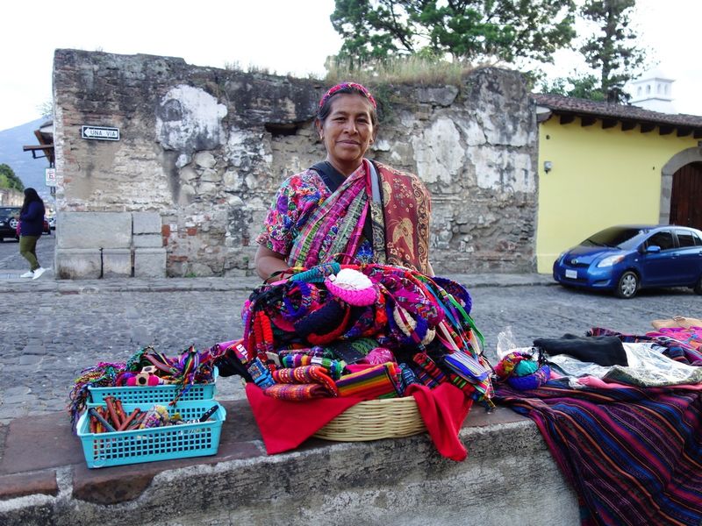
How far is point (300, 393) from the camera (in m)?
1.978
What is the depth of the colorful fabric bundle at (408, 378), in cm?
217.3
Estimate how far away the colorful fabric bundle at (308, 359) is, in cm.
204.9
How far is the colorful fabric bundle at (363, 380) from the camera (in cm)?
202.1
